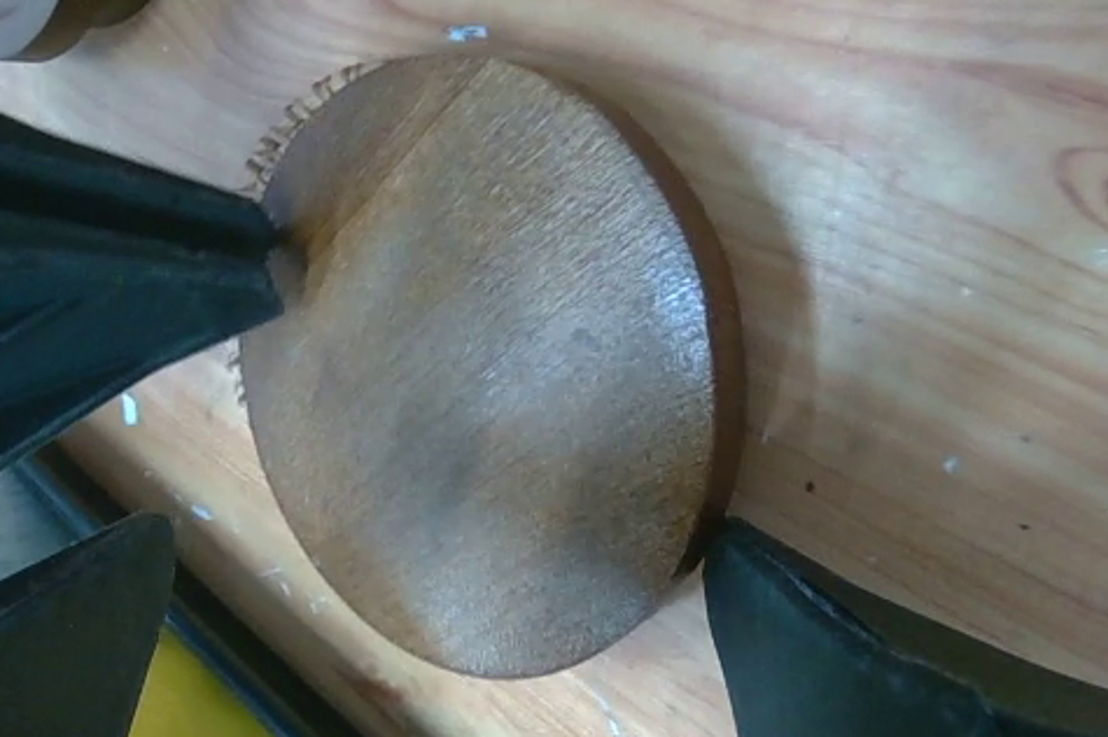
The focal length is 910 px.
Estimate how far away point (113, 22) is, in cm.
22.6
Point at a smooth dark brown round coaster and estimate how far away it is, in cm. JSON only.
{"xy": [498, 378], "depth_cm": 15.0}
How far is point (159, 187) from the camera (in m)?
0.161
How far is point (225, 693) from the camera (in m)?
0.225
